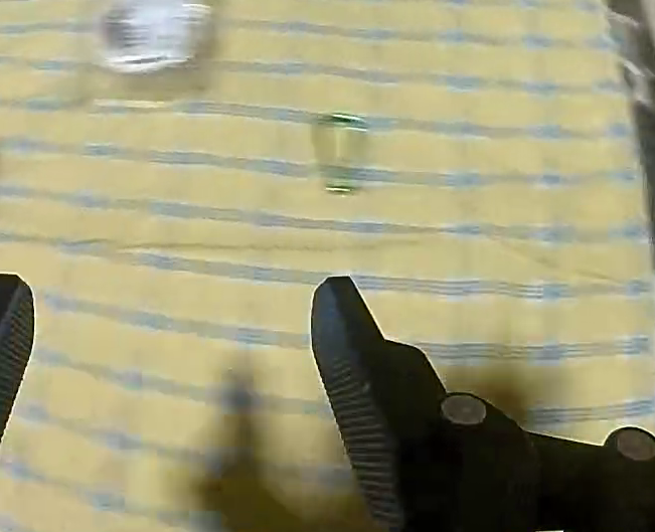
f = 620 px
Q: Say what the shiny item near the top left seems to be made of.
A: It seems to be made of clear plastic or glass.
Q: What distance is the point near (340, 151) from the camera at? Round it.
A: approximately 14 in
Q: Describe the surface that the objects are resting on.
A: They are resting on a pale yellow cloth with blue stripes.
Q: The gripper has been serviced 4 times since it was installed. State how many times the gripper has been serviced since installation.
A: The gripper has been serviced 4 times since it was installed.
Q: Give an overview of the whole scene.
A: A black gripper reaches in from the lower part of the view over a striped cloth. A small clear object with green edges lies ahead of it, and a shiny, see-through item sits near the top left. Blurry shadows fall on the cloth near the gripper.
